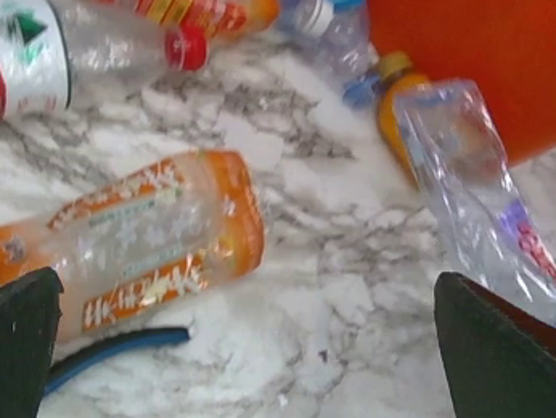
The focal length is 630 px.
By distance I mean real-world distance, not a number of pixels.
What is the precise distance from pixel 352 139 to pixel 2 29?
0.288 m

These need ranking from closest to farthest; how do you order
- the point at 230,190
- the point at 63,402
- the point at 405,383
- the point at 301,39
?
the point at 63,402
the point at 230,190
the point at 405,383
the point at 301,39

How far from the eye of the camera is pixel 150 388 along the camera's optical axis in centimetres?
36.2

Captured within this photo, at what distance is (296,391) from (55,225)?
0.187 m

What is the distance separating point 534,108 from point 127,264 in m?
0.349

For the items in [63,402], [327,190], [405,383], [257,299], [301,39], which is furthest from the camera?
[301,39]

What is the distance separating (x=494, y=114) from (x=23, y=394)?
48.0cm

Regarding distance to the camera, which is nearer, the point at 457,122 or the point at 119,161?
the point at 457,122

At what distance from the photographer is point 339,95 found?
54.1cm

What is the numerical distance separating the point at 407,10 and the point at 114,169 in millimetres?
299

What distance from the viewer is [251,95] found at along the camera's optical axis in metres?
0.489

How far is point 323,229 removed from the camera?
474 millimetres

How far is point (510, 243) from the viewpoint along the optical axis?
0.345m

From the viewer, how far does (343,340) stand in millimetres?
445

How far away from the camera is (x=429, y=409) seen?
1.511ft

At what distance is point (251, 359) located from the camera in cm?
40.2

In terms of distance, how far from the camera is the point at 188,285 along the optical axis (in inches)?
14.73

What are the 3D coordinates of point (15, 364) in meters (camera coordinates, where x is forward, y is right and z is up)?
(0.124, -0.052, -0.031)

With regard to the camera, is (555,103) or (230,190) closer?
(230,190)

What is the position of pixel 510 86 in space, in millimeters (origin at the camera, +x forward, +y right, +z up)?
(510, 188, 100)

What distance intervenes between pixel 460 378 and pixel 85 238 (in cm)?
23.4

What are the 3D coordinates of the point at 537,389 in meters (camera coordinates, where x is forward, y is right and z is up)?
(0.093, 0.038, -0.027)

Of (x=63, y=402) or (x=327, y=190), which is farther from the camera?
(x=327, y=190)
